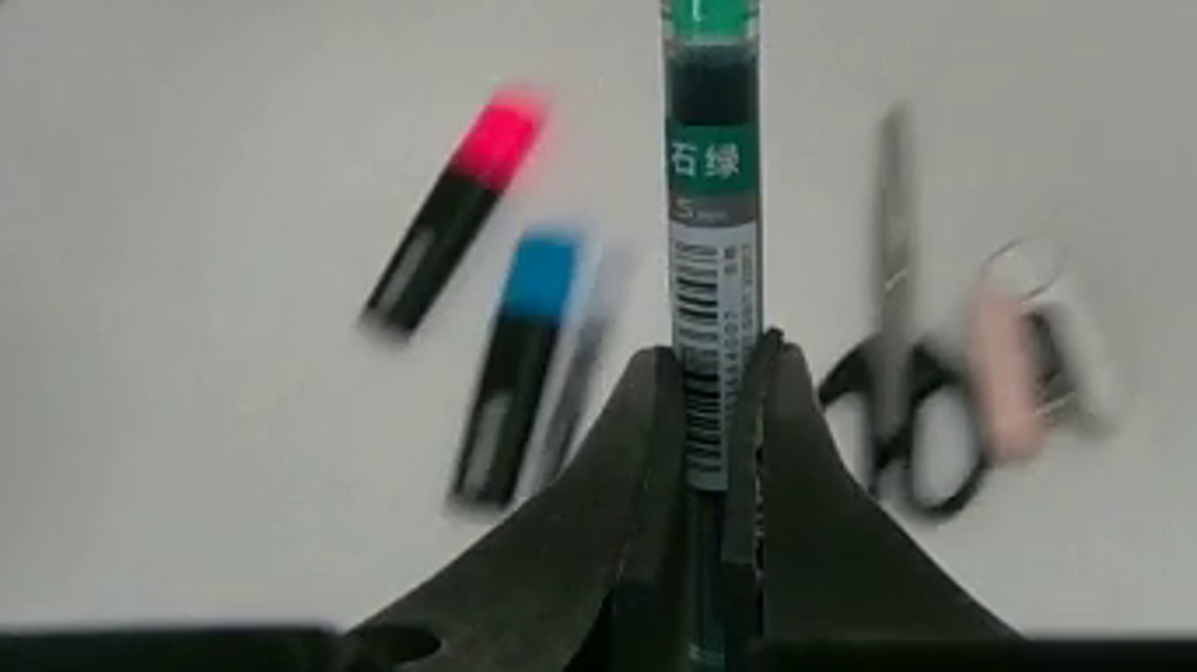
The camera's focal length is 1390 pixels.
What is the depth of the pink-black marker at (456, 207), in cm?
54.7
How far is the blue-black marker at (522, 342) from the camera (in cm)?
50.4
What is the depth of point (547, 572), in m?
0.086
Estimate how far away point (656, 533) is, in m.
0.094
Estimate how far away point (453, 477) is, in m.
0.490
